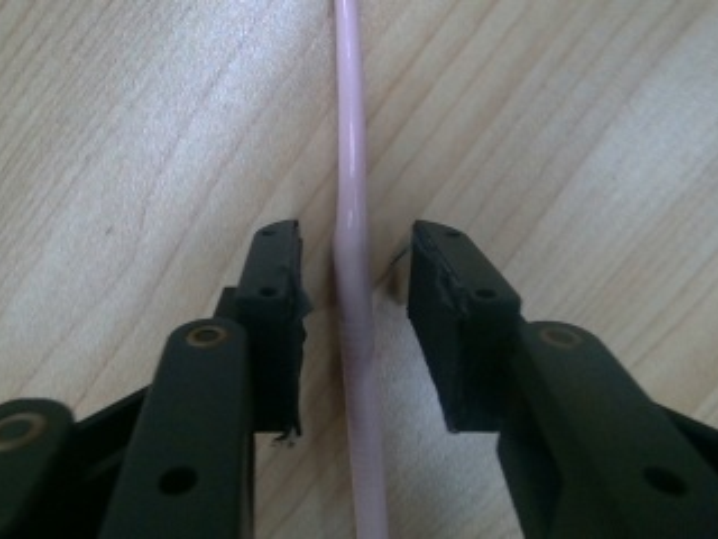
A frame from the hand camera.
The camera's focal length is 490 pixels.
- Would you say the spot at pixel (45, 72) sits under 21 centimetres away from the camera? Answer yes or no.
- Yes
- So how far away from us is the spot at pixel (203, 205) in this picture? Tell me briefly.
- The spot at pixel (203, 205) sits about 10.5 centimetres away.
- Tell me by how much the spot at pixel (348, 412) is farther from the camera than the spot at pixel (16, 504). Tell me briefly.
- Looks like 7.2 centimetres.
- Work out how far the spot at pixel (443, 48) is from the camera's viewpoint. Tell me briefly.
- Looks like 10.6 centimetres.
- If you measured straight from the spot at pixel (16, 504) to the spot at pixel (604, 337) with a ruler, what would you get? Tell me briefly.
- That's roughly 12.6 centimetres.
